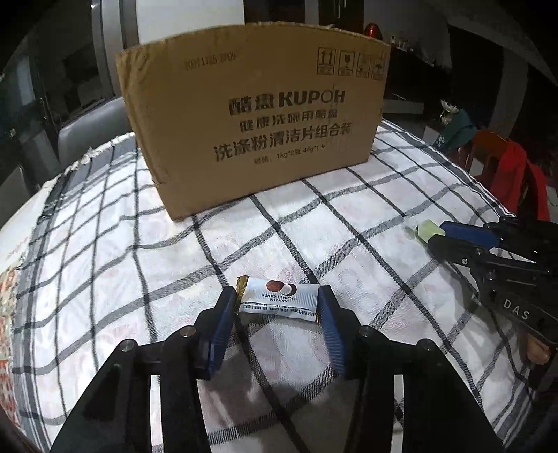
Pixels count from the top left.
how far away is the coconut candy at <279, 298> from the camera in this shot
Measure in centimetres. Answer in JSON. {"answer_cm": 11.7}
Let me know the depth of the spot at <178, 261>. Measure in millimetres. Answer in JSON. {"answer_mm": 153}
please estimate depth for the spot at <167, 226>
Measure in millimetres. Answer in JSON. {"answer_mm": 179}
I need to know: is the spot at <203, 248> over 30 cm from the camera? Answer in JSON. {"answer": false}
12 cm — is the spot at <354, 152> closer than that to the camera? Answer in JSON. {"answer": false}
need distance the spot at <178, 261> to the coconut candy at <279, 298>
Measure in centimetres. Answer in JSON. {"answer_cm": 8.7}
